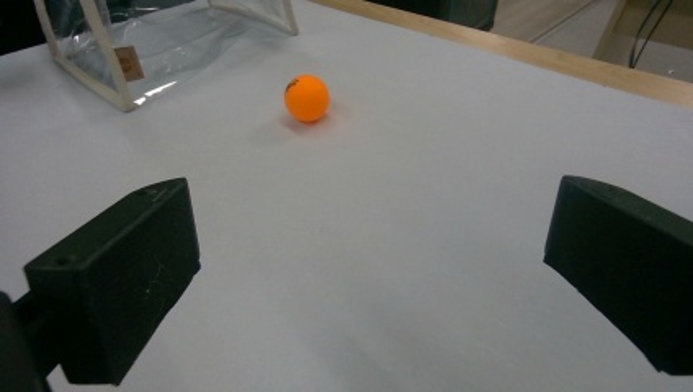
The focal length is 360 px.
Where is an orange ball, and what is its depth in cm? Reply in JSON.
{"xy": [306, 93], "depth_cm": 30.0}
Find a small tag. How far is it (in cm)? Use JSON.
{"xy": [126, 53], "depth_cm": 33.5}
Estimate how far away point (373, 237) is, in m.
0.232
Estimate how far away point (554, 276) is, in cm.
20.4
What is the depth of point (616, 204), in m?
0.071
